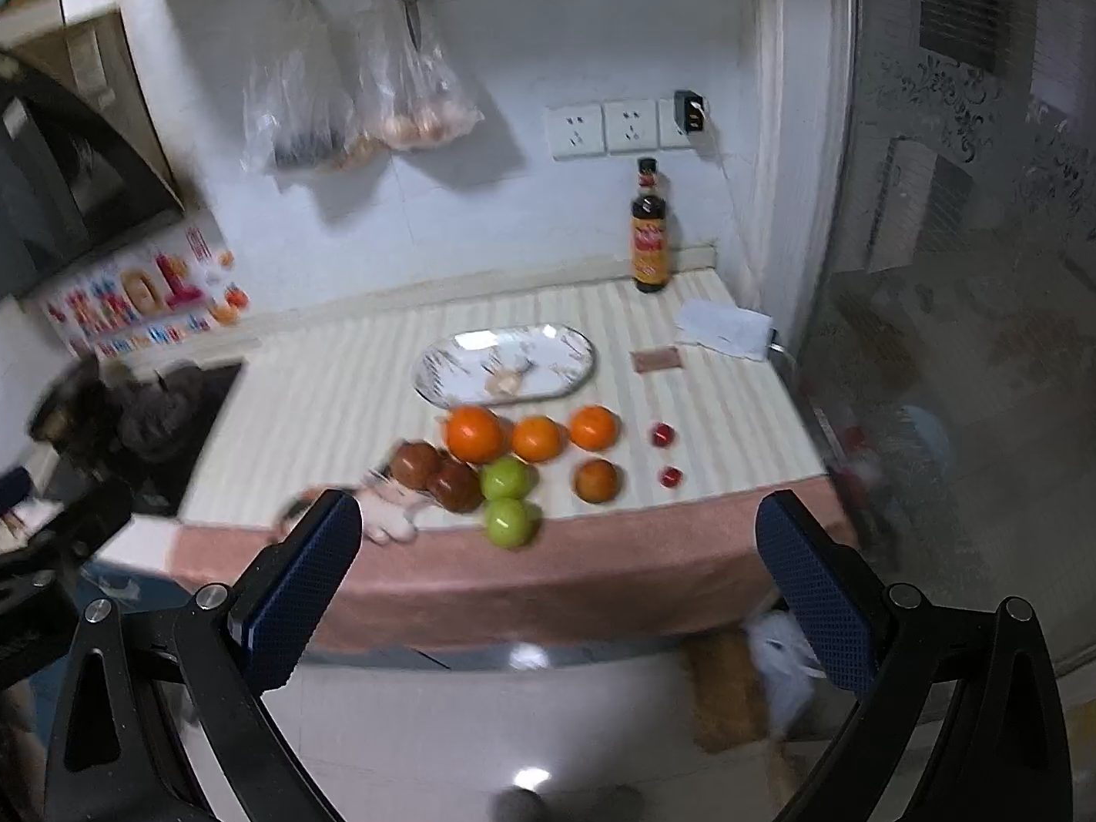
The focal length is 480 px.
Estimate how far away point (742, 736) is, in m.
0.73
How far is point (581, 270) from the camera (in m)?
0.89
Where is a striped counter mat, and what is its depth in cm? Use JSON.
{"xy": [346, 389], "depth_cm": 77.2}
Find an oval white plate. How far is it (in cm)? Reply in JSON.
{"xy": [504, 366], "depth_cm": 75.5}
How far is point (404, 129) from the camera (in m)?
0.58
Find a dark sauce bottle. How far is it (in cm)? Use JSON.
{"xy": [651, 239], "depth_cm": 78.0}
